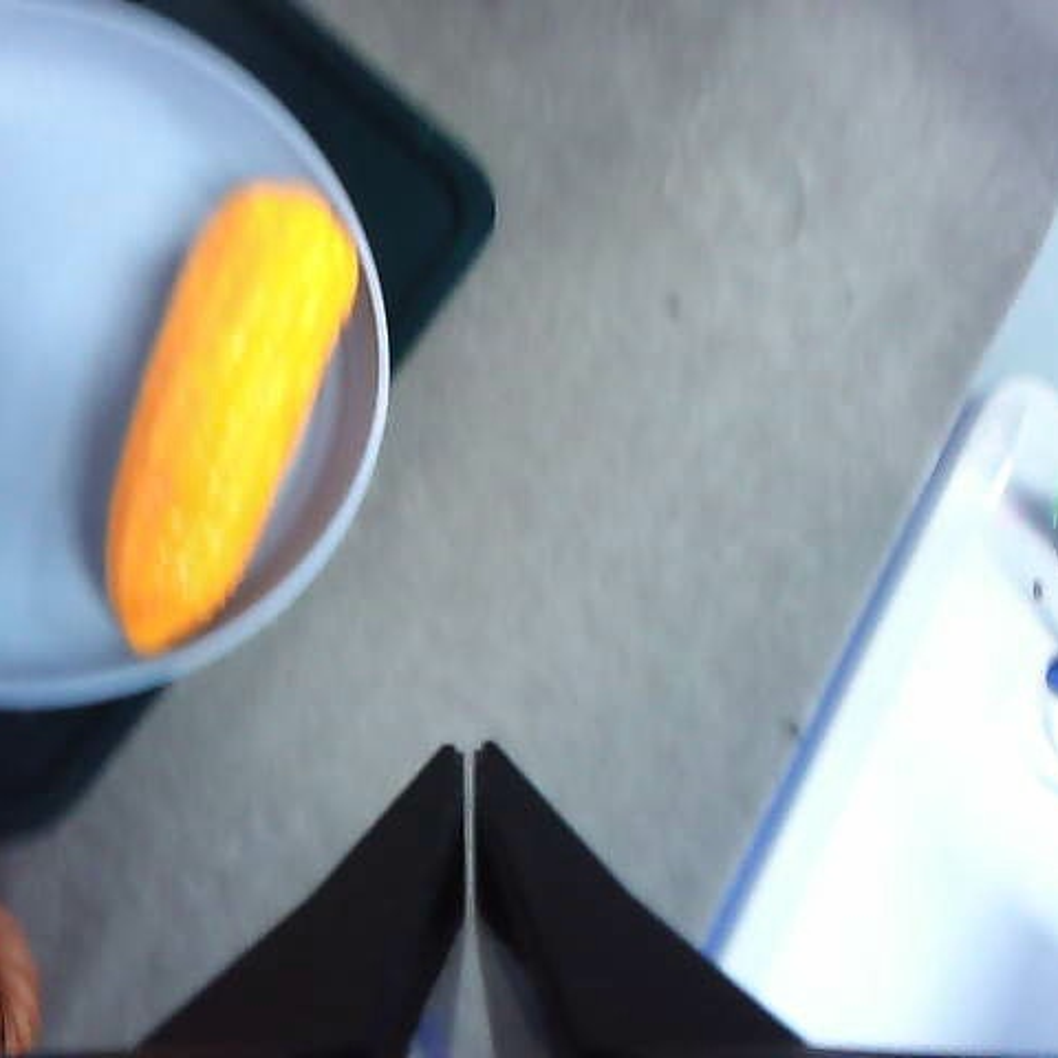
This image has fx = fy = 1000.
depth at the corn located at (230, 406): 27.5 centimeters
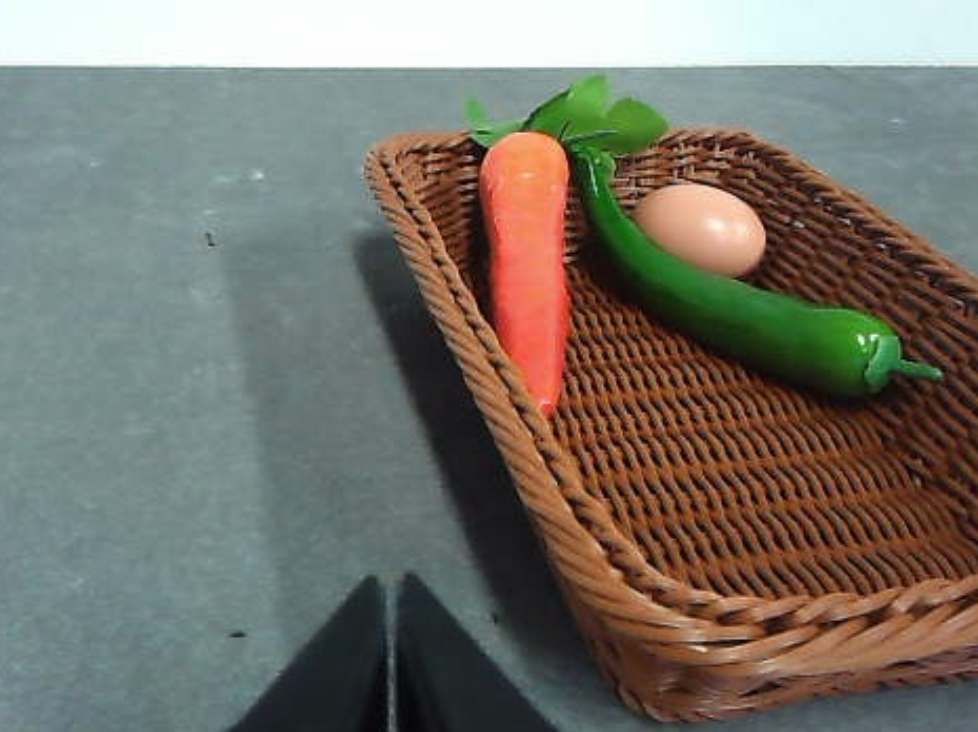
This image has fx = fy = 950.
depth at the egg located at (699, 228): 41.0 centimeters
